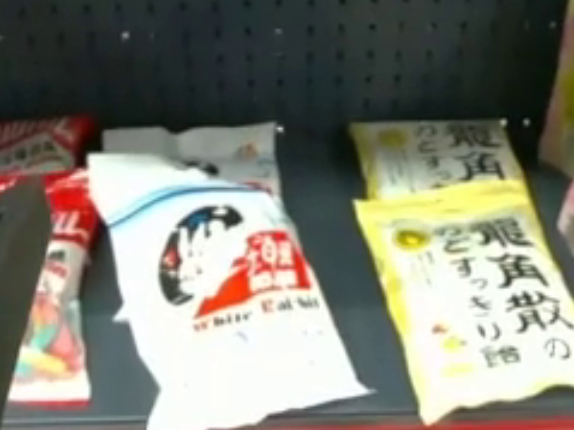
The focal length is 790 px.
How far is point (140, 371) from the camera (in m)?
0.480
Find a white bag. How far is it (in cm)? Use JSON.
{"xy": [229, 282], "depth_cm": 47.8}
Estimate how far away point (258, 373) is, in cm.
44.8
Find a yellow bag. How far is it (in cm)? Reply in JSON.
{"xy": [479, 291], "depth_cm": 50.7}
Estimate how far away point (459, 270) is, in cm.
51.7
